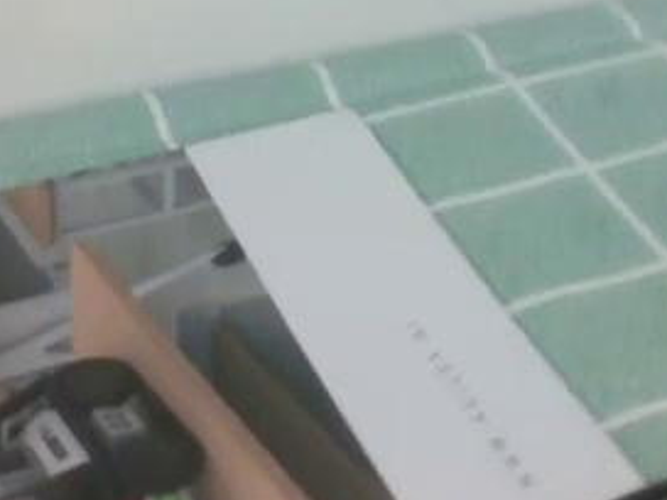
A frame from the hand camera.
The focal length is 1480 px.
Is the camera closer to pixel (273,150) than to pixel (403,417)?
A: No B: Yes
A
how far is it pixel (584,287) to pixel (217,339)
A: 0.659 metres B: 0.087 metres C: 0.171 metres D: 0.335 metres
B
In this photo, does pixel (204,378) lie less than 0.78 metres from the point the shot was taken from?
A: No B: Yes
B
If I'm looking through this camera, how far away is pixel (584,287)?
A: 0.491 metres B: 0.346 metres
B
Can you tell how far pixel (440,322) is from the camera?
A: 0.336 metres B: 1.354 metres C: 0.674 metres
A
